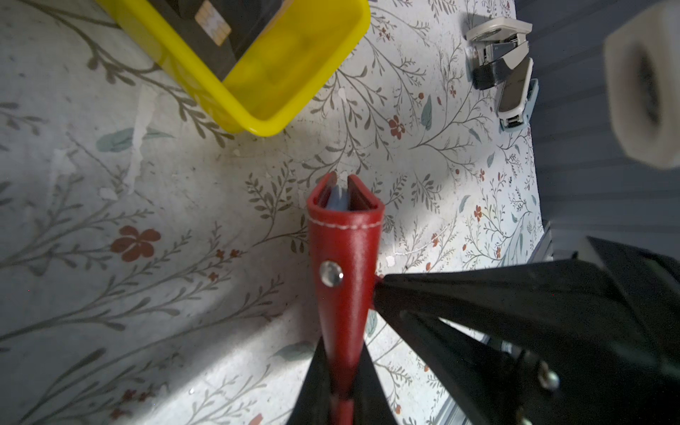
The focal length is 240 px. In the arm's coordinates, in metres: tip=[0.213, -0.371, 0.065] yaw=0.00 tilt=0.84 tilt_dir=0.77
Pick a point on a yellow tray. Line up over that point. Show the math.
Yellow tray: pixel (301, 92)
Where the gripper would land: (285, 315)
Error right in the image ≈ -0.016 m, ignoring height (the point only appears right of the landing spot because of the viewpoint)
Error up in the image ≈ 0.095 m
Image right, in the arm's axes = (cos(yaw), sin(yaw)) = (cos(0.00), sin(0.00)) = (1.000, 0.000)
Image up, in the arm's axes = (-sin(yaw), cos(yaw)) = (0.000, 1.000)
Move = error right * image right + error up * image up = -0.016 * (1.000, 0.000) + 0.095 * (0.000, 1.000) = (-0.016, 0.095) m
Goal = tip + move = (0.213, -0.371) + (-0.016, 0.095) = (0.197, -0.276) m
Distance to move = sqrt((-0.016)^2 + 0.095^2) = 0.096 m
Lined up already (within 0.02 m)? 0.096 >= 0.02, so no
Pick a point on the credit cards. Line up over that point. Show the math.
Credit cards: pixel (216, 25)
Where the gripper would land: (285, 315)
Error right in the image ≈ -0.045 m
Error up in the image ≈ 0.115 m
Image right, in the arm's axes = (cos(yaw), sin(yaw)) = (cos(0.00), sin(0.00)) = (1.000, 0.000)
Image up, in the arm's axes = (-sin(yaw), cos(yaw)) = (0.000, 1.000)
Move = error right * image right + error up * image up = -0.045 * (1.000, 0.000) + 0.115 * (0.000, 1.000) = (-0.045, 0.115) m
Goal = tip + move = (0.213, -0.371) + (-0.045, 0.115) = (0.168, -0.256) m
Distance to move = sqrt((-0.045)^2 + 0.115^2) = 0.123 m
Lined up already (within 0.02 m)? 0.123 >= 0.02, so no
